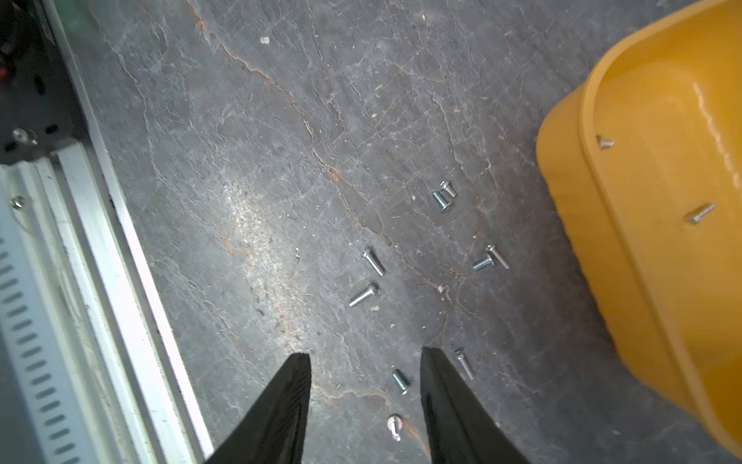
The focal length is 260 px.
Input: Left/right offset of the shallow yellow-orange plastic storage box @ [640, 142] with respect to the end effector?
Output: right: 22.0 cm
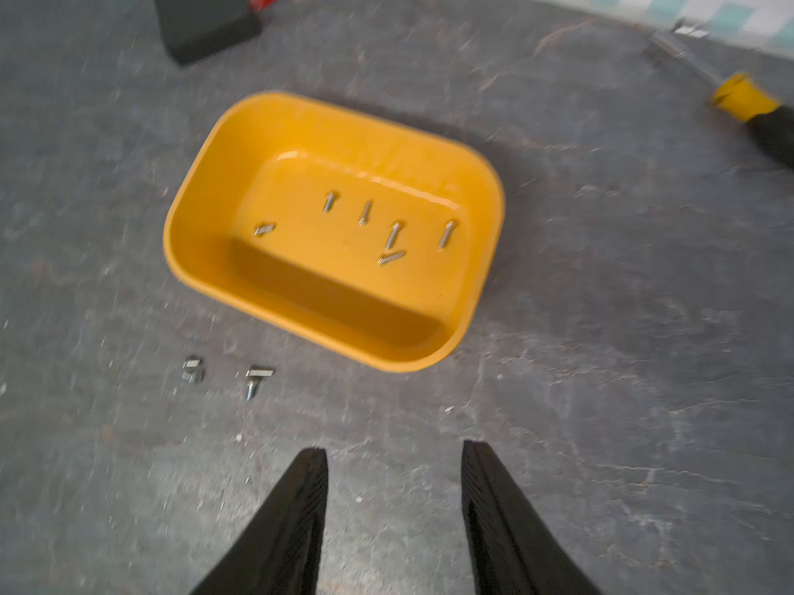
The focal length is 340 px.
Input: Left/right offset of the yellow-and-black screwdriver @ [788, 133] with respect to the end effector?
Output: right: 32.4 cm
